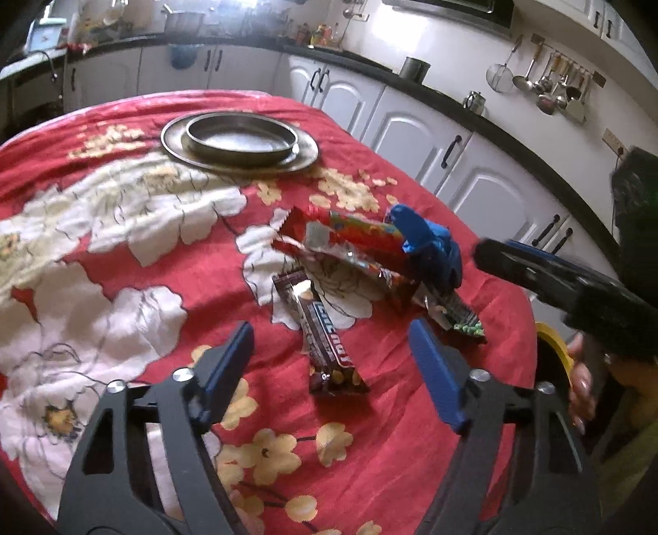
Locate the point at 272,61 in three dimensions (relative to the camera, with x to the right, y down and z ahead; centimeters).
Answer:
(-33.7, -118.6, 112.8)

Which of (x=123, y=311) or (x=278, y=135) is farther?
(x=278, y=135)

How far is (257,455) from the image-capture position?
0.084 metres

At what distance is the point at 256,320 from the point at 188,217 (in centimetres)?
8.5

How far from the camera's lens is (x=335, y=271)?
181mm

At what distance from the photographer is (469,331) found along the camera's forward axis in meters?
0.152

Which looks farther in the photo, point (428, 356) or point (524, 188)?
point (524, 188)

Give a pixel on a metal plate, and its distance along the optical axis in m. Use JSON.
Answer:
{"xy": [240, 142], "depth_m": 0.271}

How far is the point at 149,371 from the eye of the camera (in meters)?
0.091

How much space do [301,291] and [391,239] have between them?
0.303ft

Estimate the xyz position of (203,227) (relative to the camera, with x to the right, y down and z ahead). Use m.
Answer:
(-0.085, -0.023, 0.157)

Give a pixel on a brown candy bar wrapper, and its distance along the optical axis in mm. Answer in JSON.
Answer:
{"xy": [325, 333], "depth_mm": 128}

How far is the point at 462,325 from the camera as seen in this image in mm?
156

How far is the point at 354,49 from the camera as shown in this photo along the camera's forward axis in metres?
1.351

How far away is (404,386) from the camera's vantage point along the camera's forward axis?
0.135 meters

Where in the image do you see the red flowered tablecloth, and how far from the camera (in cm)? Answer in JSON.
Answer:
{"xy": [123, 256], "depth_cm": 11.6}

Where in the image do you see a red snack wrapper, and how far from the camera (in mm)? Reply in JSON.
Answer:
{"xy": [357, 243], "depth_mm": 190}

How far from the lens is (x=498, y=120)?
90.7cm

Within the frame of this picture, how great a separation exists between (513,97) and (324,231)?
1.352m

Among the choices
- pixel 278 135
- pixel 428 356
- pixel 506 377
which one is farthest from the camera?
pixel 278 135

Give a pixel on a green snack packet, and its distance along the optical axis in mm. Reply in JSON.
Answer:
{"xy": [460, 317], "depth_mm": 163}

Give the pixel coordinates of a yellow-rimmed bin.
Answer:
[555,346]

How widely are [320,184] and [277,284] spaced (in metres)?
0.149
